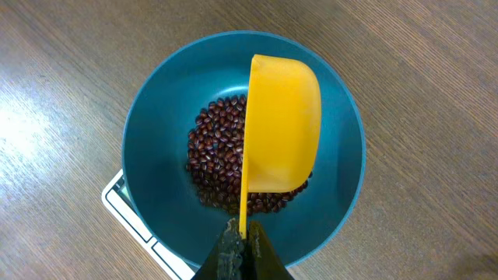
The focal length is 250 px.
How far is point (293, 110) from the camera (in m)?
0.103
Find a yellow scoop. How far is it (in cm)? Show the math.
Location: (284, 105)
Edge pixels: (244, 146), (316, 152)
Apparent size = √((316 - 244)² + (152 - 146)²) = 72 px
Physical size ≈ 3.1 cm
Depth = focal length · physical size / apparent size = 250 · 3.1 / 72 = 10.8 cm
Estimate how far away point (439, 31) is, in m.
0.276
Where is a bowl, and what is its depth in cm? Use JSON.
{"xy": [201, 75], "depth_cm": 21.3}
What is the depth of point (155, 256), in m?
0.259
